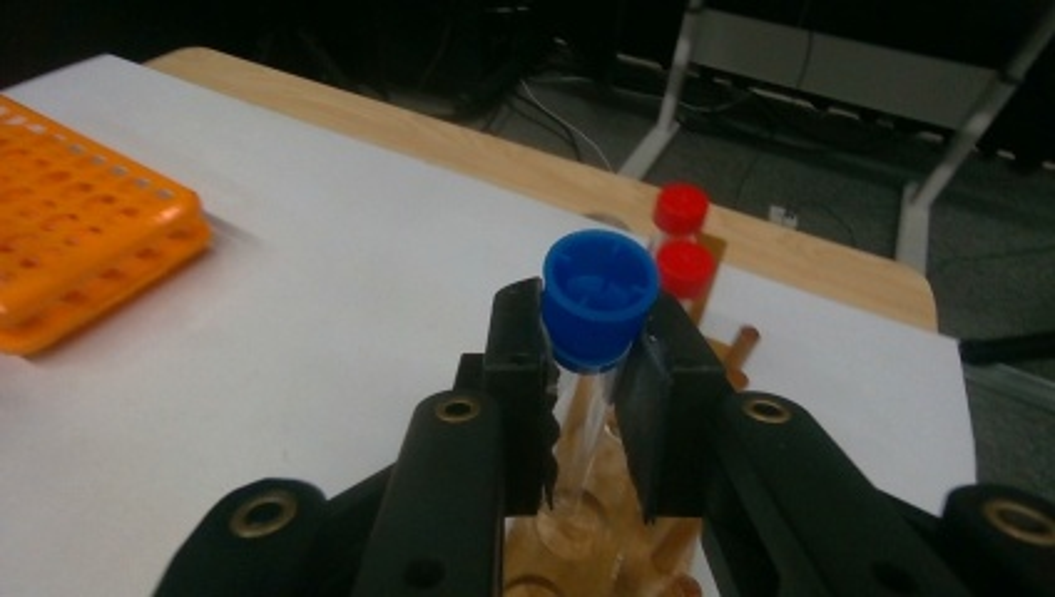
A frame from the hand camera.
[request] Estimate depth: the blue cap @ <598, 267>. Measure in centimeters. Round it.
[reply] I'd estimate 9 cm.
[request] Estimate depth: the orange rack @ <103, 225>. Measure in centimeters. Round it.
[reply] I'd estimate 31 cm.
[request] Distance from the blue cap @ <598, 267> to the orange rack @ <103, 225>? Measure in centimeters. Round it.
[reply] I get 34 cm.
